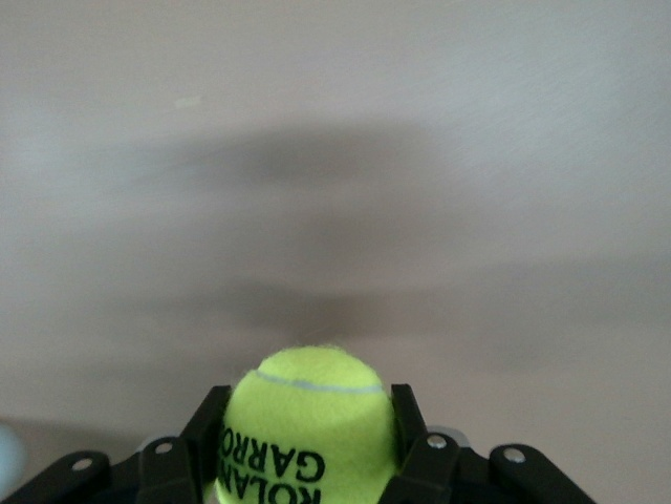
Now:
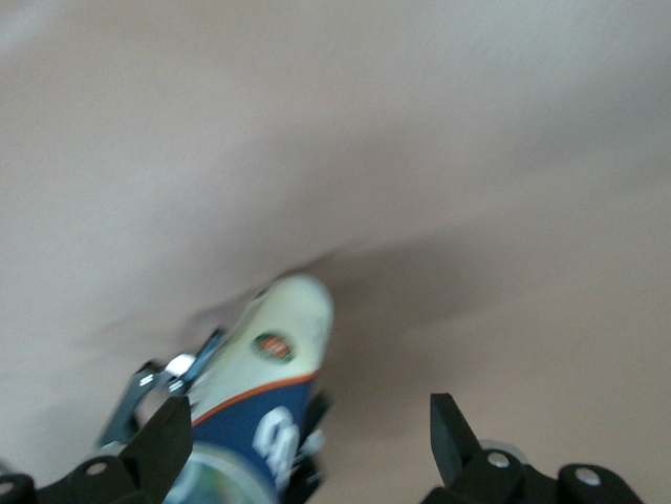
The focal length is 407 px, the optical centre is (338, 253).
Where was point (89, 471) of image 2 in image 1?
on the gripper
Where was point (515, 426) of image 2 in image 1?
out of view
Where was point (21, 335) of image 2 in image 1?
out of view
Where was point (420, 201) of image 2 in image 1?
[105, 389]
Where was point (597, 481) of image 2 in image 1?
on the gripper
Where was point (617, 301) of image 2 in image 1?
out of view
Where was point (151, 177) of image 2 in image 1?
out of view
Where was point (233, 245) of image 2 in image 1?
out of view
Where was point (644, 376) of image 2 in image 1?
out of view
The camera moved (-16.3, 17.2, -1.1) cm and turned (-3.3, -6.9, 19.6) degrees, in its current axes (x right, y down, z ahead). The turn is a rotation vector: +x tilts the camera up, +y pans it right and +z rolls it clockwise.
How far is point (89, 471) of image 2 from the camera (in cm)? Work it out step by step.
In image 1: it moves with the camera, so can't triangulate
Depth ~ 10.1 cm
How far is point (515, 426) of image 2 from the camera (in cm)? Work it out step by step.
In image 1: out of view, so can't triangulate
Depth ~ 40.1 cm
